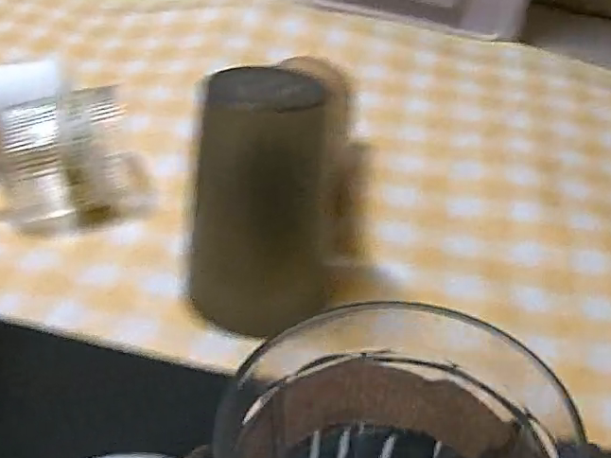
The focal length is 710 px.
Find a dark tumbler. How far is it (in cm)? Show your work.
Pixel: (259, 226)
Edge pixels: (193, 200), (327, 202)
Span in the image = √((327 - 193)² + (202 - 200)²) = 134 px
Real span ≈ 6.2 cm
Depth = focal length · real span / span in the image = 710 · 6.2 / 134 = 32.9 cm
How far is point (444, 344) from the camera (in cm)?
12.6
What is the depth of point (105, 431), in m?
0.274
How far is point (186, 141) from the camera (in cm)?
46.3
